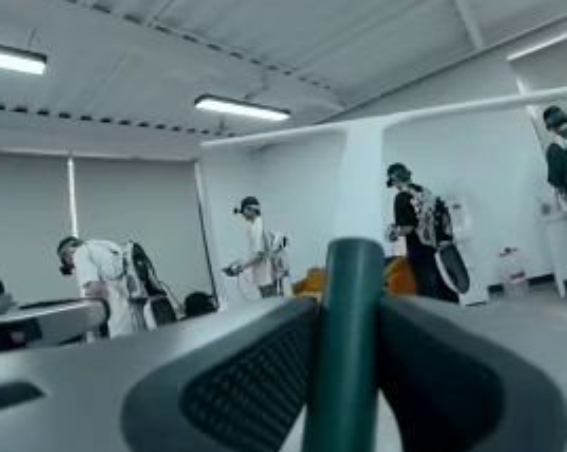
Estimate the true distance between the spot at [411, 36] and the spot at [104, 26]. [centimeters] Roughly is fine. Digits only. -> 260
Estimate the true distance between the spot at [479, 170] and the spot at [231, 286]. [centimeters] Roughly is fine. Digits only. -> 346
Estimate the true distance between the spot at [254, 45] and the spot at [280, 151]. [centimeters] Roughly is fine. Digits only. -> 243
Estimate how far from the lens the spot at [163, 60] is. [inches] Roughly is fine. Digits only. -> 82
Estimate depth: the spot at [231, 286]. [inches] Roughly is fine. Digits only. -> 178
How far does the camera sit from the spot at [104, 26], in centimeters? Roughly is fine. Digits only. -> 168
